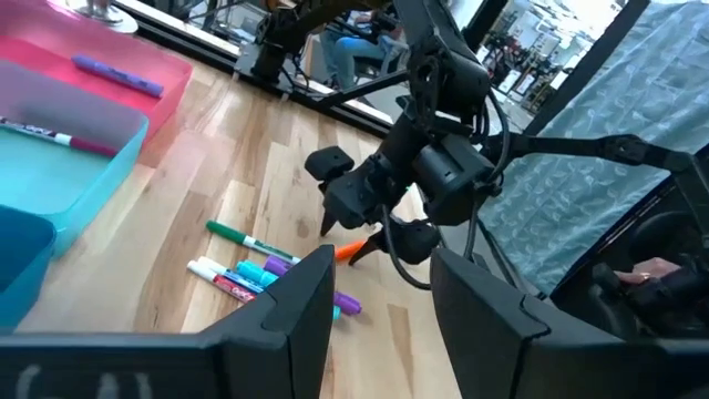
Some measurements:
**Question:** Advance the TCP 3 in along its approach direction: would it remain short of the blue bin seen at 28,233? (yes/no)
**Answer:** yes

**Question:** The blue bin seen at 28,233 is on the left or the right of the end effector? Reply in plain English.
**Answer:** To bring the tool in line with the blue bin seen at 28,233, nudge it left.

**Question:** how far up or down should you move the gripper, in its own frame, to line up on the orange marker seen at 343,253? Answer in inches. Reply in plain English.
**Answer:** In the end effector's frame, the vertical correction needed to align with the orange marker seen at 343,253 is 6.9 in down.

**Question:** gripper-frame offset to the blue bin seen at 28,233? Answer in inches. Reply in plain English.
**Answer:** Measured from the fingertips in the gripper's own frame, the blue bin seen at 28,233 lies 9.9 in to the left, 2.1 in down and 5.5 in forward.

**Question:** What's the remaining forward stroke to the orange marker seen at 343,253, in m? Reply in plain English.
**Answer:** Measured along the approach axis, the fingertips are short of the orange marker seen at 343,253 by 0.335 m.

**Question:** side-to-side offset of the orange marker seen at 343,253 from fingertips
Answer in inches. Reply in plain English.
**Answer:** The TCP must translate sideways to align with the orange marker seen at 343,253, by 1.1 in to the left.

